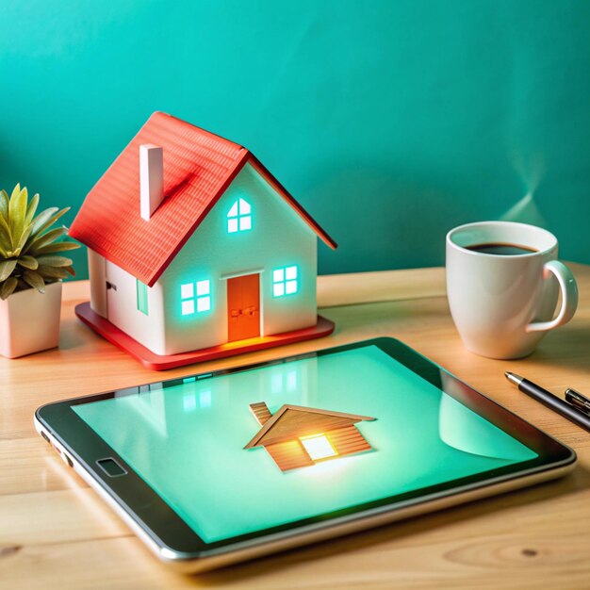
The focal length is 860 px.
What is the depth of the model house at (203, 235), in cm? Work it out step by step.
Endpoints: (71, 235), (330, 237)
Real size ≈ 28.0 cm
Apparent size = √((330 − 71)² + (237 − 235)²) = 259 px
Depth = focal length × real size / apparent size = 860 × 28.0 / 259 = 93.0 cm
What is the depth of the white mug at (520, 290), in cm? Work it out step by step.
Endpoints: (512, 222), (512, 359)
Real size ≈ 14.7 cm
Apparent size = 359 − 222 = 137 px
Depth = focal length × real size / apparent size = 860 × 14.7 / 137 = 92.3 cm
